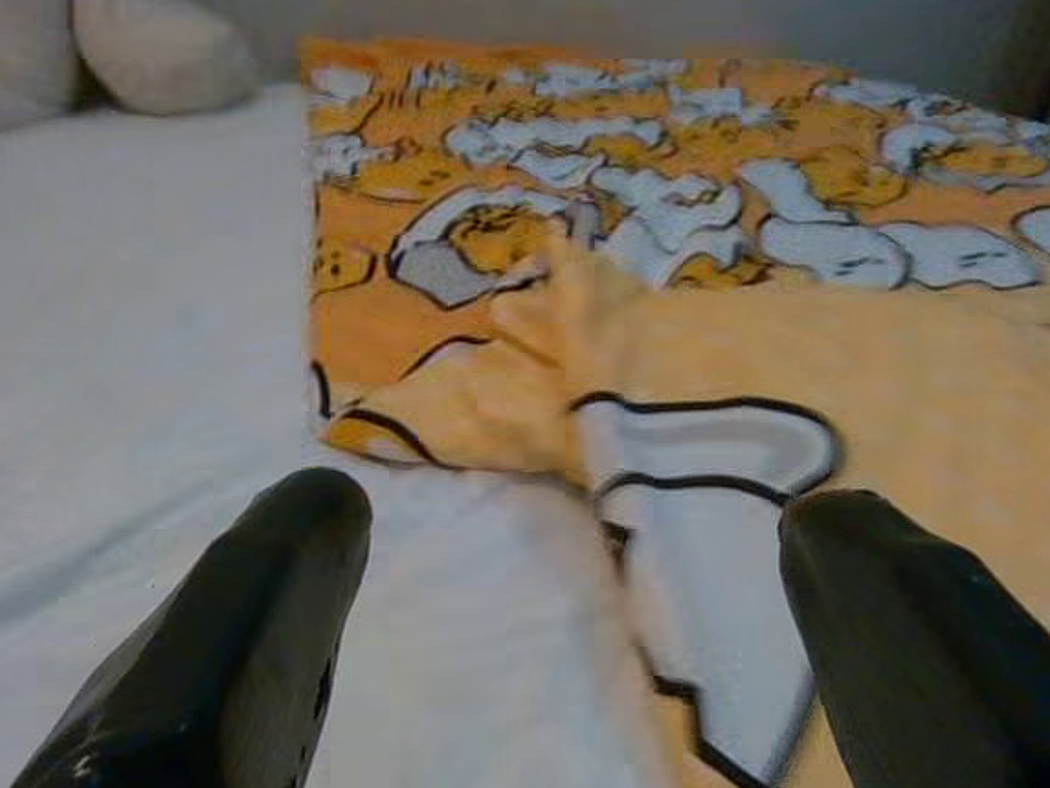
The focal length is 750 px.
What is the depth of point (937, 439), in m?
0.293
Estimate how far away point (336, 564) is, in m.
0.093
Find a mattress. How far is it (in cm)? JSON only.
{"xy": [116, 394], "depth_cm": 42.9}
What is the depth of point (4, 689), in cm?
27.5
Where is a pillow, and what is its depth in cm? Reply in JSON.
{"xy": [166, 56], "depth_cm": 88.4}
